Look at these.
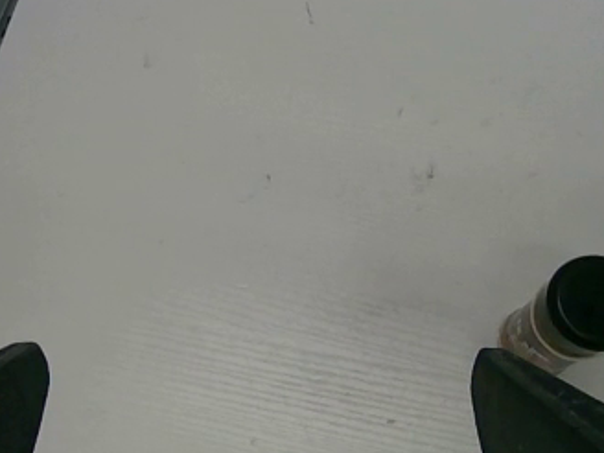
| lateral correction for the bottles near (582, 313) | 0.126 metres right |
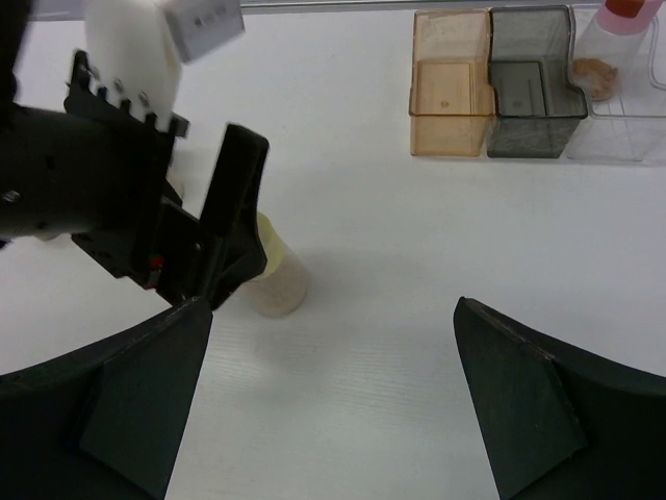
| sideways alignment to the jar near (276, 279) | 0.046 metres left |
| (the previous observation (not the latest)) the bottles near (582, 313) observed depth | 0.291 metres |
